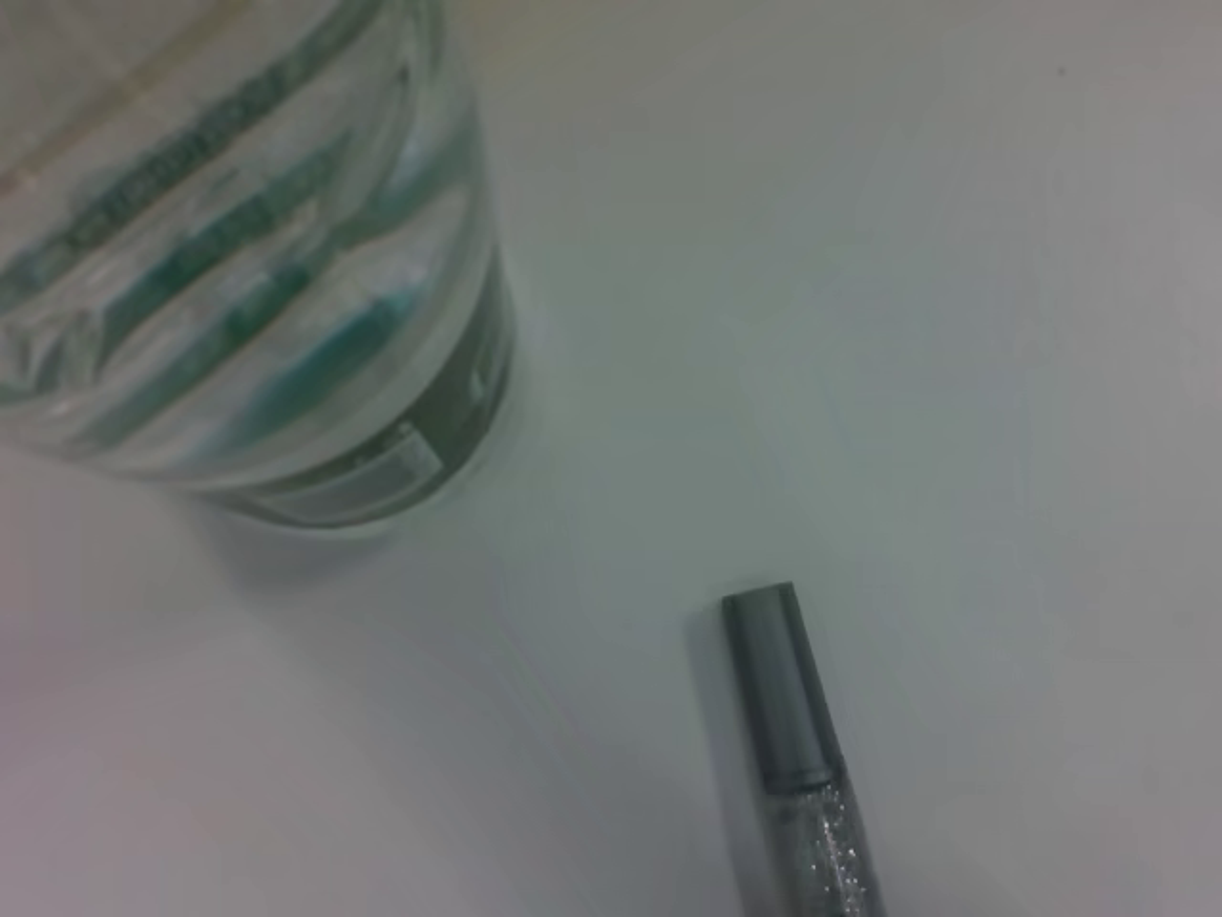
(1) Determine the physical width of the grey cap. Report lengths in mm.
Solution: 13 millimetres
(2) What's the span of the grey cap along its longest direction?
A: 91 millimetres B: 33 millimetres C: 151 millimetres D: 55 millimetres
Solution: B
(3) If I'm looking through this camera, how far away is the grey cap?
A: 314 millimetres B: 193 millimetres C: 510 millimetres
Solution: B
